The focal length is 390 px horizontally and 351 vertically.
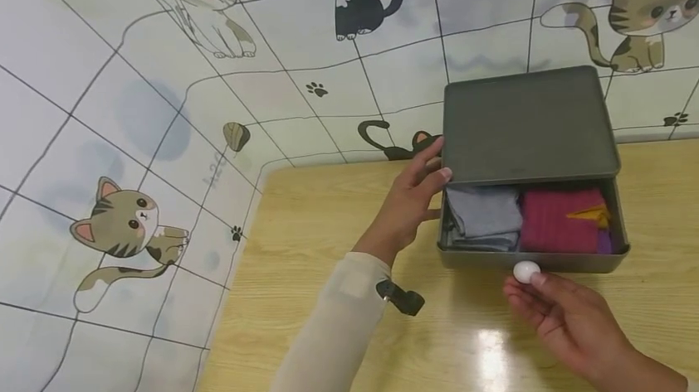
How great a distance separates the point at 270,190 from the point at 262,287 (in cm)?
23.0

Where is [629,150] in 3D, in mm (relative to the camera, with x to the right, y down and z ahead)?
(507, -93, 687)

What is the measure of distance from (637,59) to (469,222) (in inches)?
14.88

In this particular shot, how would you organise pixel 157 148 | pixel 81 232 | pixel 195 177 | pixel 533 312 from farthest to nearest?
pixel 195 177
pixel 157 148
pixel 81 232
pixel 533 312

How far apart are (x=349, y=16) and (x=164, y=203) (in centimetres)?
39.2

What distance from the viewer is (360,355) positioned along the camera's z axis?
41.2cm

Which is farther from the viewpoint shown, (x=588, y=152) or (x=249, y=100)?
(x=249, y=100)

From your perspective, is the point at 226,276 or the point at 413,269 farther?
the point at 226,276

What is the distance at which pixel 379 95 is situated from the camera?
652 mm

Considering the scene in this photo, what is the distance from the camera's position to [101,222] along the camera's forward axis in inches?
20.48

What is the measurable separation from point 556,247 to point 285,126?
1.740 ft

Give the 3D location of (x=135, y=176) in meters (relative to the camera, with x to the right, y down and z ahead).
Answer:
(-0.289, -0.028, 0.568)

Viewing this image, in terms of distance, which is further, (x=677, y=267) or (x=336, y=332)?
(x=677, y=267)

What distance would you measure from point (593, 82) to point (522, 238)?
0.249 metres

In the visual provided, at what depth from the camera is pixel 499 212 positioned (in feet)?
1.542

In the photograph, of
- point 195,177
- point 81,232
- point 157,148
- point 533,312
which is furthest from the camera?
point 195,177

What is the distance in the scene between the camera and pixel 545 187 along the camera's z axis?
17.86 inches

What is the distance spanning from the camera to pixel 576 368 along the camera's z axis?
0.361 metres

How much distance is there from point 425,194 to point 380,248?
0.291 feet

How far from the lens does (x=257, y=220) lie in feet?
2.621

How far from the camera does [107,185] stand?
529 mm

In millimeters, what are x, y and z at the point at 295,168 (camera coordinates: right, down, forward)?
(-112, -63, 863)

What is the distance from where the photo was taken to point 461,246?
1.570ft
